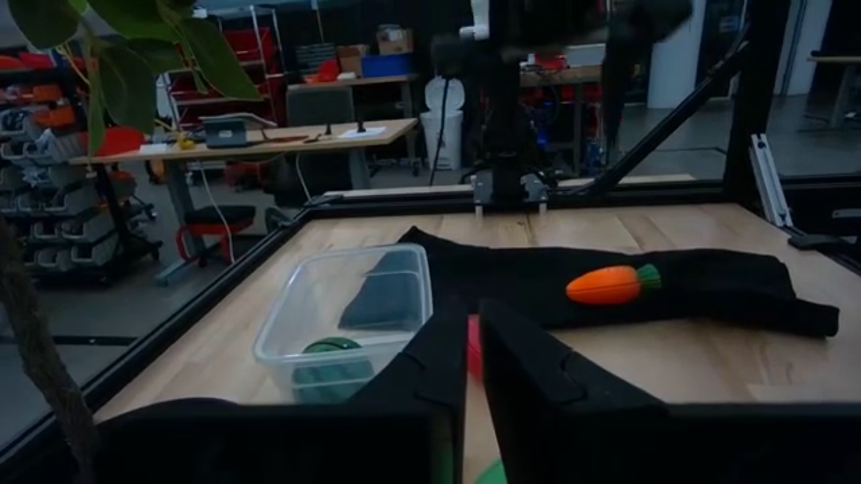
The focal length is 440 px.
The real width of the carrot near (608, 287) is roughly 4.0 cm.
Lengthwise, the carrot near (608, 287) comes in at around 9.2 cm.
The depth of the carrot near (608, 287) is 44.2 cm.
